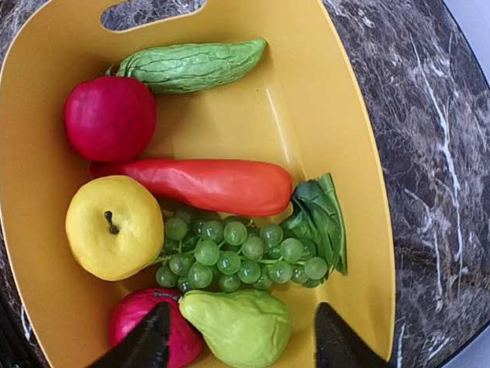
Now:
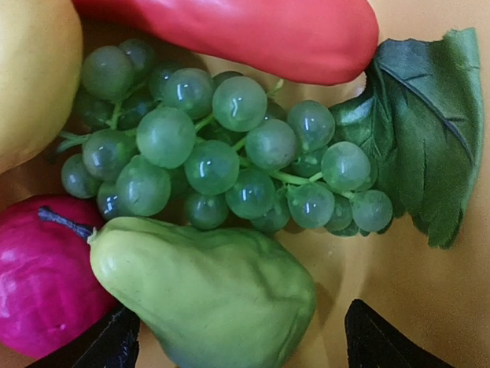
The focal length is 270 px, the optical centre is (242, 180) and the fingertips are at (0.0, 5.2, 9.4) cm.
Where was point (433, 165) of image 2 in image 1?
[332, 237]
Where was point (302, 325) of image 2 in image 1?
[281, 326]
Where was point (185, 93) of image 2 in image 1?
[211, 232]
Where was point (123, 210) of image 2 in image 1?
[192, 286]
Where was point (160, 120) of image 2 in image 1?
[203, 247]
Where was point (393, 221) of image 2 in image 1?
[329, 271]
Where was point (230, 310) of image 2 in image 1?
[243, 319]
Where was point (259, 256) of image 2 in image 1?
[254, 297]
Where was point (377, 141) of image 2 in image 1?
[311, 232]
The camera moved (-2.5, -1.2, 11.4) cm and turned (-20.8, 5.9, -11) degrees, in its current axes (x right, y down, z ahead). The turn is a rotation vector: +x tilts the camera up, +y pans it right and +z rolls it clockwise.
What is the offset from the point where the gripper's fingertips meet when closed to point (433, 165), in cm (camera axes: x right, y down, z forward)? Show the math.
Same point in image 1: (332, 237)
Lens distortion: too large to triangulate
Depth ≈ 8.0 cm
Right of the camera ≈ 6.9 cm
Down from the camera ≈ -0.5 cm
From the fingertips = (right, down, depth) − fingertips = (6.9, -0.5, 8.0) − (0.0, 5.2, 9.4) = (6.9, -5.7, -1.4) cm
Would the fingertips close on that exact spot? no
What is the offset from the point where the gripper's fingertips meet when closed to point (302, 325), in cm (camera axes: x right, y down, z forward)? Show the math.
Same point in image 1: (281, 326)
Lens distortion: too large to triangulate
Depth ≈ 8.4 cm
Right of the camera ≈ 2.1 cm
Down from the camera ≈ 5.1 cm
From the fingertips = (right, down, depth) − fingertips = (2.1, 5.1, 8.4) − (0.0, 5.2, 9.4) = (2.1, -0.1, -1.0) cm
Would the fingertips close on that exact spot? maybe
